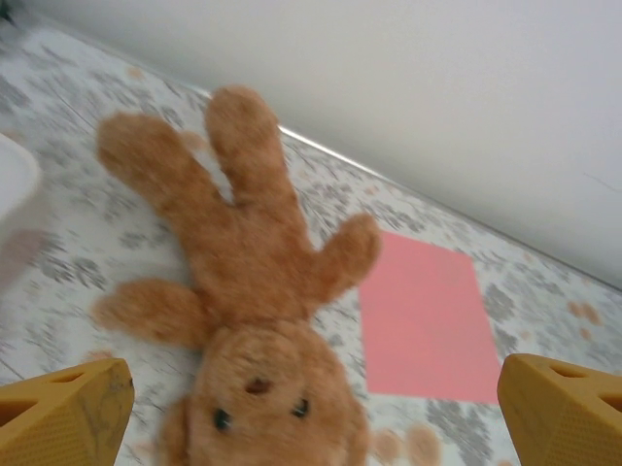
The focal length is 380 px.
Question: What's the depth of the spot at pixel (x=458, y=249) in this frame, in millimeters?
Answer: 531 mm, roughly.

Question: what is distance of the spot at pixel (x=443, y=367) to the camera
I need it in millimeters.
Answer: I'd estimate 414 mm.

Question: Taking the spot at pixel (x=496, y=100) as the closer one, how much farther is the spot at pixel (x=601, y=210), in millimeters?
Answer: Depth difference is 123 mm.

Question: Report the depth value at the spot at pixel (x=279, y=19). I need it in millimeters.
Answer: 409 mm.

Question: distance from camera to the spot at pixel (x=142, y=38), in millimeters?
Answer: The camera is 445 mm from the spot at pixel (x=142, y=38).

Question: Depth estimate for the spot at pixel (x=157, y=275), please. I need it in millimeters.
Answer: I'd estimate 317 mm.

